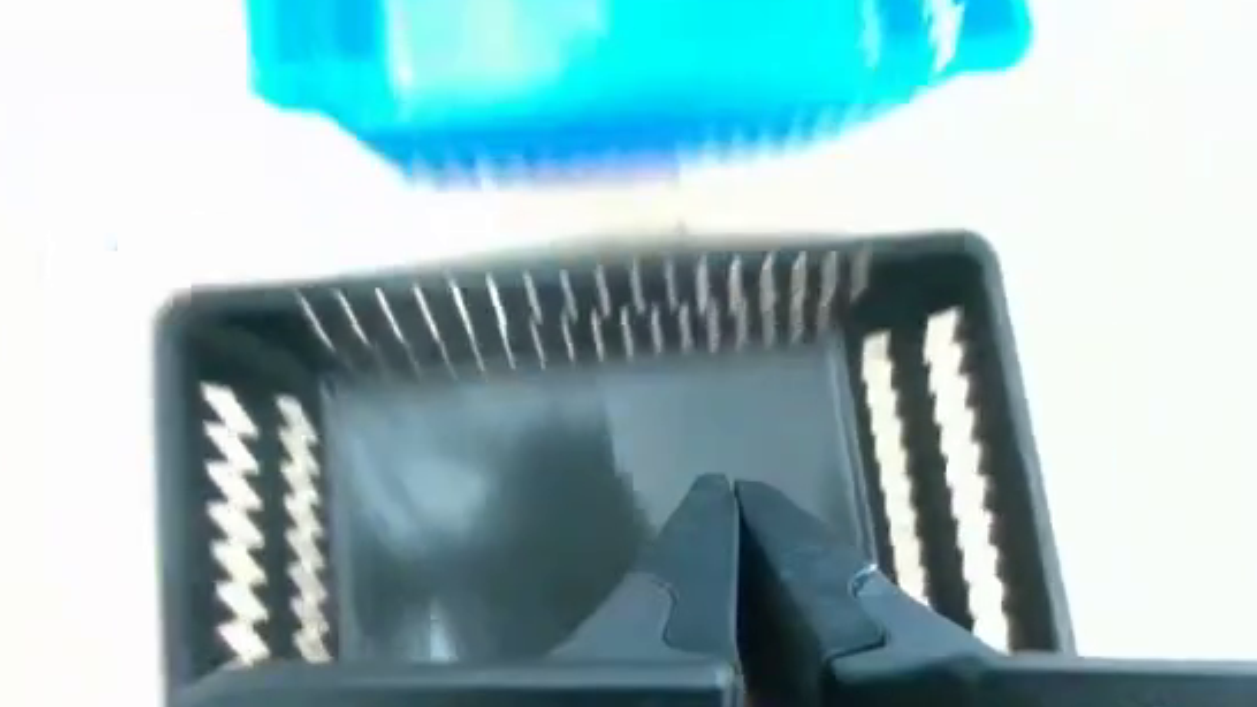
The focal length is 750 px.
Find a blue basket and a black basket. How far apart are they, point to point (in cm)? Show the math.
Blue basket: at (503, 63), depth: about 19.0 cm
Black basket: at (443, 429), depth: about 17.5 cm
Difference across the image: about 9.3 cm
Depth difference = 19.0 - 17.5 = 1.5 cm
Distance = sqrt(difference across the image^2 + depth difference^2) = sqrt(9.3^2 + 1.5^2) = 9.4 cm
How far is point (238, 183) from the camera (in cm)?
17.8
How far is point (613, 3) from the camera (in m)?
0.197
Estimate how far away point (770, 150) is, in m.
0.196
